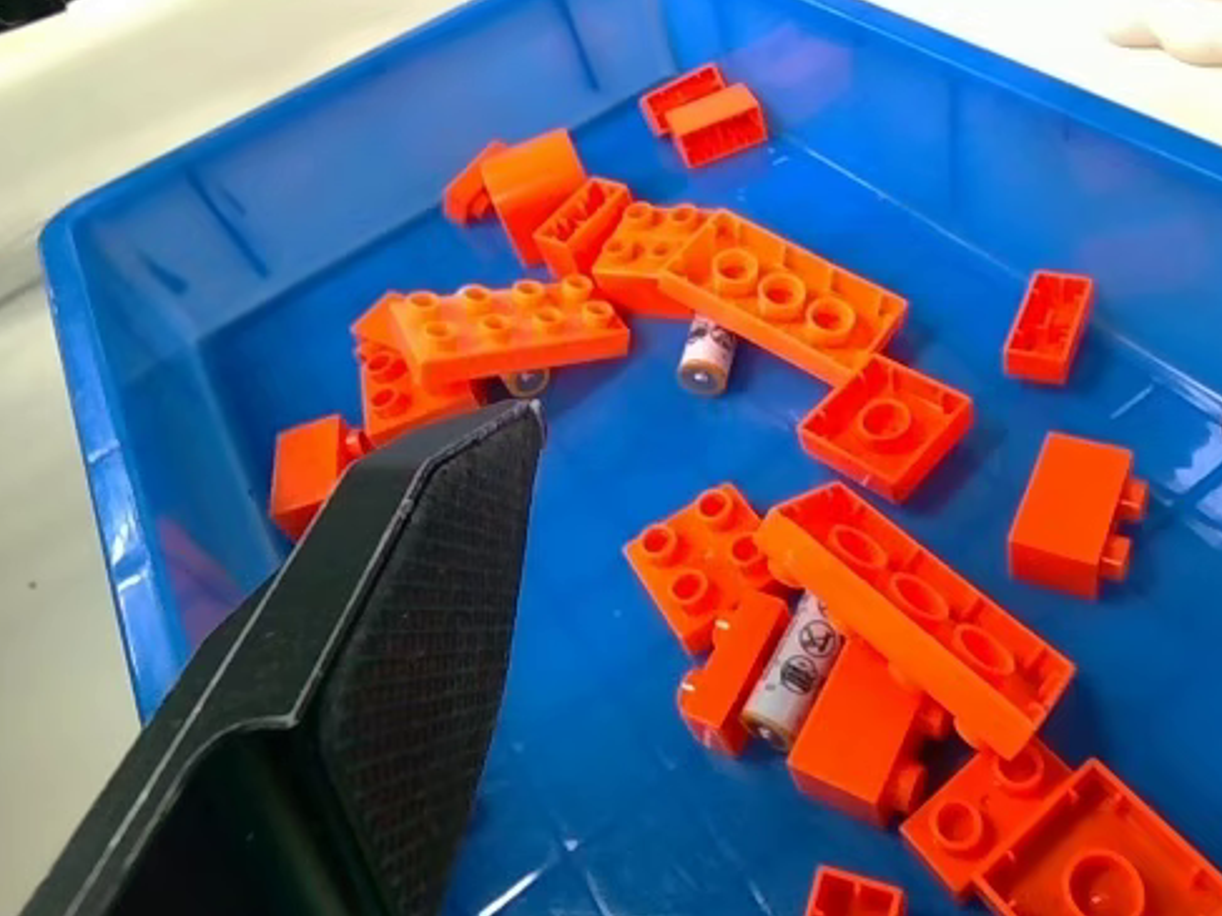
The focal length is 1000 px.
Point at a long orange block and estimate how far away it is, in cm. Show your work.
Location: (711, 696)
Edges: (703, 744), (755, 590)
Span in the image = √((755 − 703)² + (744 − 590)²) = 163 px
Physical span ≈ 3.2 cm
Distance = focal length × physical span / span in the image = 1000 × 3.2 / 163 = 19.6 cm
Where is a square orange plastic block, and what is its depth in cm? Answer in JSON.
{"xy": [738, 274], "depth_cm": 26.9}
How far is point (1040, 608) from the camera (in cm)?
20.1
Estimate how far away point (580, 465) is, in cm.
25.7
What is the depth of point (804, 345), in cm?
24.7
